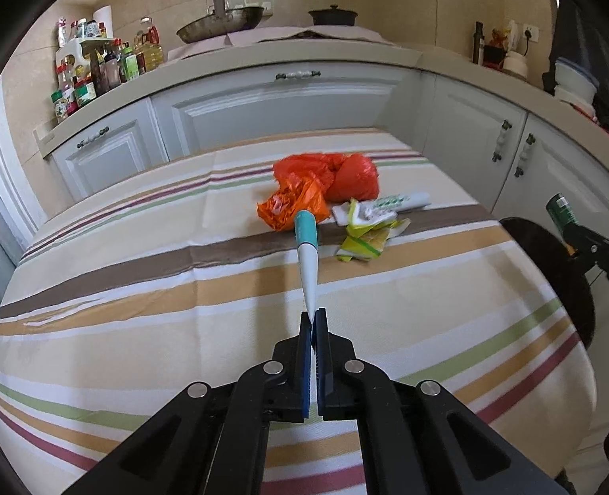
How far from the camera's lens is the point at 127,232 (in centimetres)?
22.1

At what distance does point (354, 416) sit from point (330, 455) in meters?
0.055

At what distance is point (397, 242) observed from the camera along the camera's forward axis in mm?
187

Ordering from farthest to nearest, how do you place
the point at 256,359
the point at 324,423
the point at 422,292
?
the point at 422,292
the point at 256,359
the point at 324,423

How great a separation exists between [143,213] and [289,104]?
1.687 feet

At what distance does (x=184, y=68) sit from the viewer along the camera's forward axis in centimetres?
41.8

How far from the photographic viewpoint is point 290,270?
17.3 centimetres

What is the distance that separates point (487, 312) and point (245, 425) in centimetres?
17.0

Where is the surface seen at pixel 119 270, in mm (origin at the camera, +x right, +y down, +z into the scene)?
(-177, 20, 181)

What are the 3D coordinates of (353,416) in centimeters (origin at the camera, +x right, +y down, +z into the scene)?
(1.5, 5.4, 6.3)

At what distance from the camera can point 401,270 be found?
0.550 feet

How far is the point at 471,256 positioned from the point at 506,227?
9.80 inches

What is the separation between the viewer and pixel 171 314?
0.491ft

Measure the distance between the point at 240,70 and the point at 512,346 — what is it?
0.705 metres

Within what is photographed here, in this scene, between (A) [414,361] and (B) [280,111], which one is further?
(B) [280,111]

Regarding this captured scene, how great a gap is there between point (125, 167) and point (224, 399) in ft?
2.411

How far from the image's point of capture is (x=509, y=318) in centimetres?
12.7

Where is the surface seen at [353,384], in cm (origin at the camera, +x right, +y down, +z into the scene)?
(1.6, 4.5, 7.0)

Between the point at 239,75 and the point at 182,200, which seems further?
the point at 239,75

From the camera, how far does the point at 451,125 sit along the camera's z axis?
561 mm

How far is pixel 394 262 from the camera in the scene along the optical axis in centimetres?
17.3

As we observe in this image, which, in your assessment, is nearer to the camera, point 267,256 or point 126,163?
point 267,256

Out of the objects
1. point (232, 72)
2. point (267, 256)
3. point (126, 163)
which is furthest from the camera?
point (126, 163)
